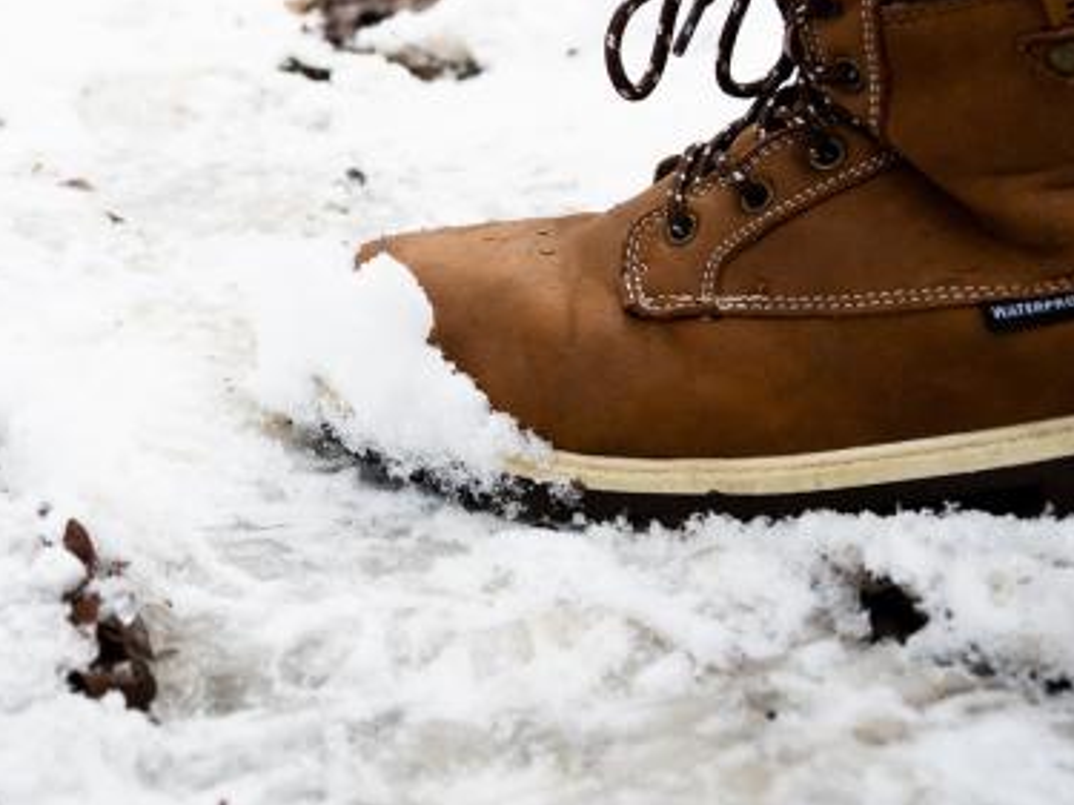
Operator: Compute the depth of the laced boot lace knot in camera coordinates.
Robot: 19.4 inches
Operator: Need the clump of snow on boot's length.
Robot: 3.6 inches
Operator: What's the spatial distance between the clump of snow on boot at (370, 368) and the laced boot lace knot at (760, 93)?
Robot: 5.4 inches
